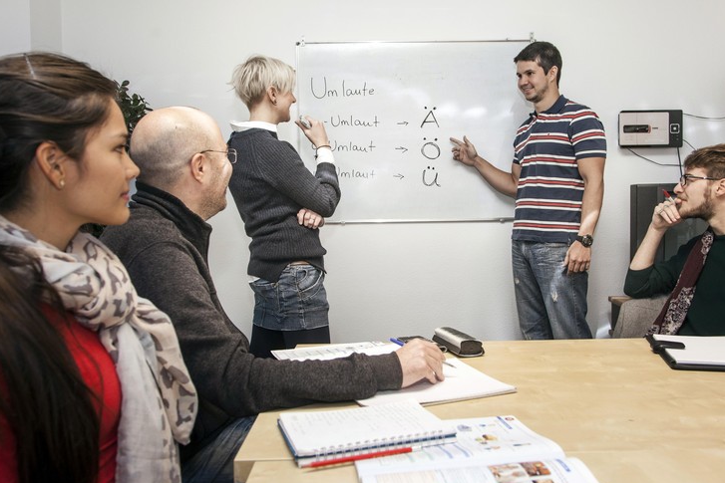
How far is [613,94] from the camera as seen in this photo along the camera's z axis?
314cm

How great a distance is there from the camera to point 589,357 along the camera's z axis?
1.47 metres

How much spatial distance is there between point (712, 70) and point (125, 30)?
123 inches

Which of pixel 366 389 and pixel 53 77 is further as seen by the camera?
pixel 366 389

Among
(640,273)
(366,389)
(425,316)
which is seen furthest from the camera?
(425,316)

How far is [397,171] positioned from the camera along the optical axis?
3.17 metres

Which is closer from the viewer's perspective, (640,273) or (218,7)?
(640,273)

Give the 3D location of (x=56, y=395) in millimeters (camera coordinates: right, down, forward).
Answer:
(-404, 204, 795)

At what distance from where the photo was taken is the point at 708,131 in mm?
3156

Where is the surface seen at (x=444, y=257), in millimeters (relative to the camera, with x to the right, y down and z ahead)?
(441, 85, 3218)

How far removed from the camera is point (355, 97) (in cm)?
314

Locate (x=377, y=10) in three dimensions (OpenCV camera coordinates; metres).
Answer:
(0.08, -1.22, 3.11)

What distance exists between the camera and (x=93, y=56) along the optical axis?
314 cm

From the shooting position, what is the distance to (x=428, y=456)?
0.90 metres

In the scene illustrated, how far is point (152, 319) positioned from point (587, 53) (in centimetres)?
285

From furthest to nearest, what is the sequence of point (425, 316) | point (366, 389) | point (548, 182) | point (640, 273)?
point (425, 316), point (548, 182), point (640, 273), point (366, 389)

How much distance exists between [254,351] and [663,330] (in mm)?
1446

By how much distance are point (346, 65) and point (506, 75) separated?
2.78 ft

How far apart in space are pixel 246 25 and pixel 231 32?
0.09 m

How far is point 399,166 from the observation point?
125 inches

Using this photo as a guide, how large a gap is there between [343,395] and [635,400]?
1.85ft

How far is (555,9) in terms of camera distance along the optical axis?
3.12m

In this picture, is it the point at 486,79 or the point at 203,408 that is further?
the point at 486,79
